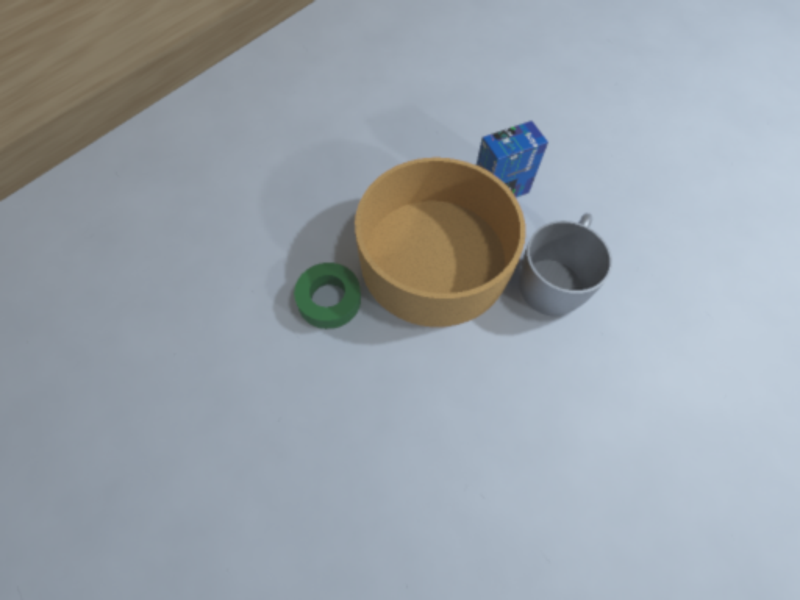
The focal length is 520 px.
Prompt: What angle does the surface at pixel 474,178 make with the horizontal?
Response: Around 88 degrees.

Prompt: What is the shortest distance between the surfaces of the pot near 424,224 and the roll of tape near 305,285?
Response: Around 0.3 inches.

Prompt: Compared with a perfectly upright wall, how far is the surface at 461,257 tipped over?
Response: Around 90 degrees.

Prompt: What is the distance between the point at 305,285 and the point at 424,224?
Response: Around 5.3 inches.

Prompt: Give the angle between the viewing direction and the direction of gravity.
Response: Around 27 degrees.

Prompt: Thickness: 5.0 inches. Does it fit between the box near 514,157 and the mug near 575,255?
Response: No.

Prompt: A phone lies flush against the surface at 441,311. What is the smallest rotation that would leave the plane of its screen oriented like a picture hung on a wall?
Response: Around 2 degrees.

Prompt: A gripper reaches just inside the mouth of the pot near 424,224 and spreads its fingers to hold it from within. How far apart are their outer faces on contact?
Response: Around 5.4 inches.

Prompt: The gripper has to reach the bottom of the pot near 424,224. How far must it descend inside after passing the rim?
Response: Around 2.2 inches.

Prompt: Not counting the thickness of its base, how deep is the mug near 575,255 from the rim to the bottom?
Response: Around 2.1 inches.

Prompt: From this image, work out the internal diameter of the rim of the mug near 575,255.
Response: Around 2.7 inches.

